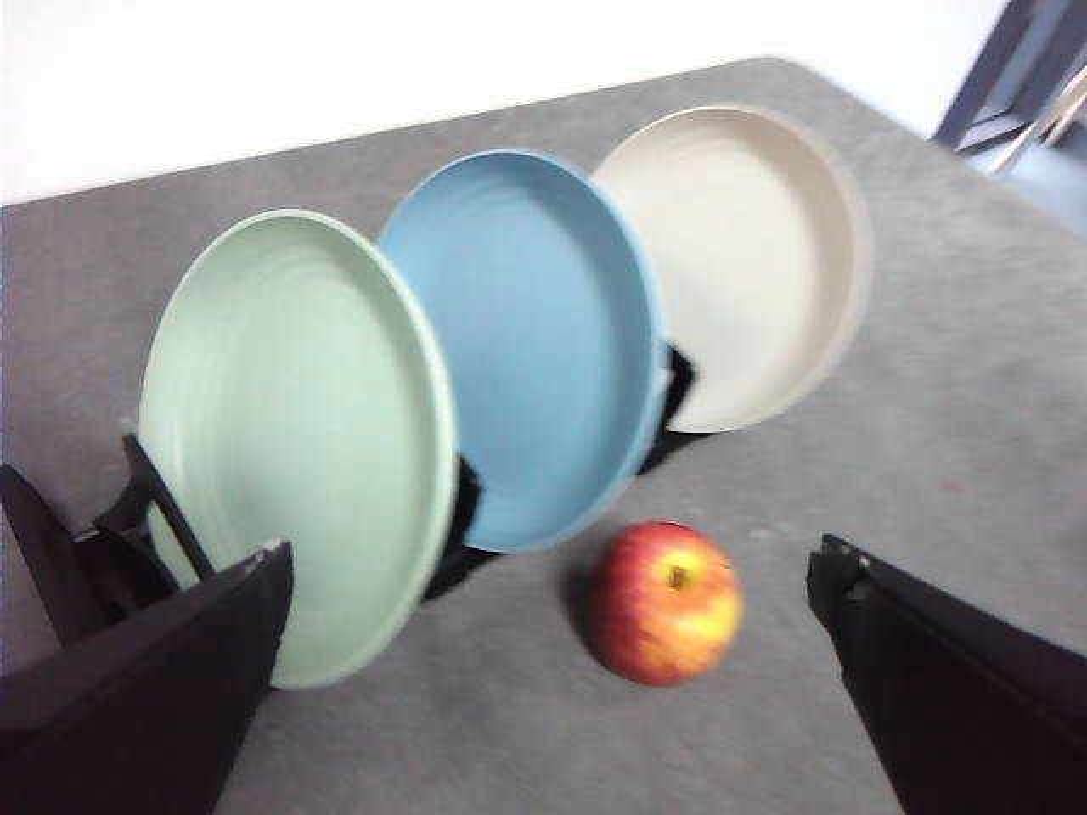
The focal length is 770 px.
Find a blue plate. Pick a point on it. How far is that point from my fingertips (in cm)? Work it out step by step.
Where the fingertips would meet: at (555, 564), depth ≈ 13.3 cm
Blue plate: at (530, 279), depth ≈ 40.6 cm
Ahead = object depth − fingertip depth = 40.6 − 13.3 = 27.3 cm
Right of the fingertips ≈ -1.3 cm
Down from the fingertips ≈ -9.5 cm
Distance = √(ahead² + right² + down²) = √(27.3² + (-1.3)² + (-9.5)²) = 28.9 cm
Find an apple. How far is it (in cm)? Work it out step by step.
Position in the image: (666, 610)
Edge pixels: (637, 682), (693, 531)
Span in the image = √((693 − 637)² + (682 − 531)²) = 161 px
True span ≈ 7.8 cm
Distance from the camera = focal length × true span ÷ span in the image = 770 × 7.8 ÷ 161 = 37.3 cm
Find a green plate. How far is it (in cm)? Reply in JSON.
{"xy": [296, 408], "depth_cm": 36.8}
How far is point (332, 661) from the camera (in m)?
0.32
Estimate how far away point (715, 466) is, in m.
0.51
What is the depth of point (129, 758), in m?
0.09
